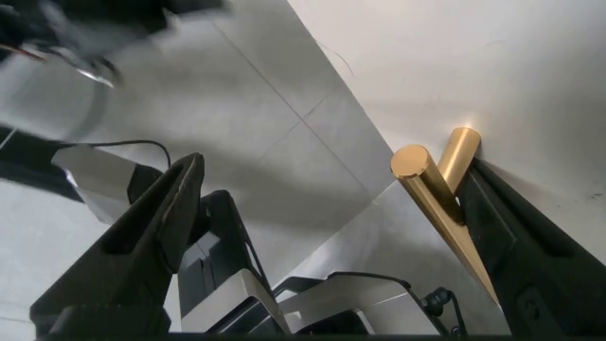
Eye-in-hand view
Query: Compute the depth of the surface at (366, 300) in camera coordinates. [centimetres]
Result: Roughly 72.5cm.
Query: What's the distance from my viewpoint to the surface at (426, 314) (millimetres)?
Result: Looks like 681mm.
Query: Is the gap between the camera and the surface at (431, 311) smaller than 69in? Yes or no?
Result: yes
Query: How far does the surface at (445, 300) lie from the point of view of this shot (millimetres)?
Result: Roughly 704mm from the viewpoint.
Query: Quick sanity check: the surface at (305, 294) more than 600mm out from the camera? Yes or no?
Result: yes
